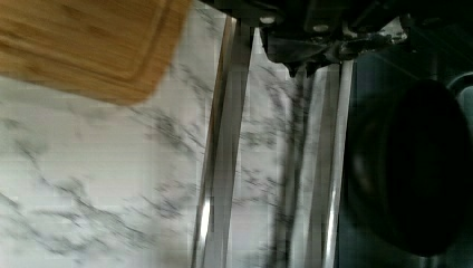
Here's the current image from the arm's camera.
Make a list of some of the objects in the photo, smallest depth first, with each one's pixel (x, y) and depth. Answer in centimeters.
1. wooden cutting board: [116, 51]; 24.6 cm
2. black pot: [408, 178]; 35.1 cm

